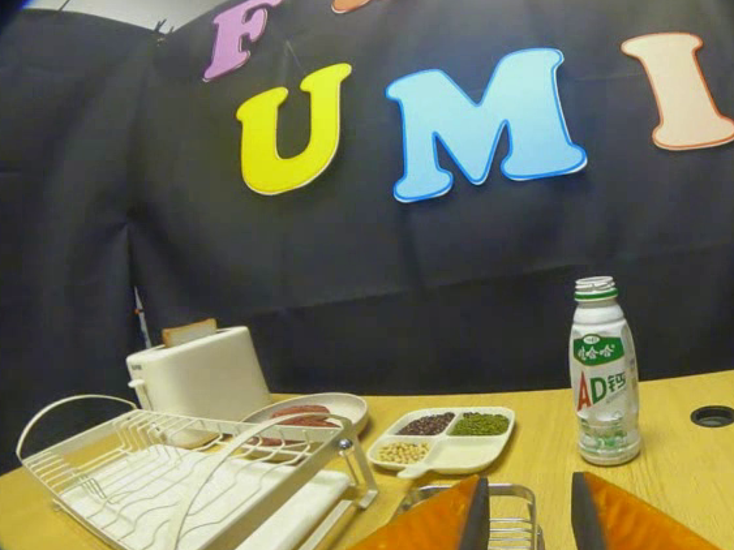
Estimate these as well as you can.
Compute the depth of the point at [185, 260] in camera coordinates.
1019 mm
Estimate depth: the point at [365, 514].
331 mm
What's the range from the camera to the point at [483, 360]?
703 mm
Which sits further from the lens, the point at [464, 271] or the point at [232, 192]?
the point at [232, 192]
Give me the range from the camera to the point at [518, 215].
671 mm
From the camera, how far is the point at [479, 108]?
696 mm
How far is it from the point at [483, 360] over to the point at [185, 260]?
770 mm
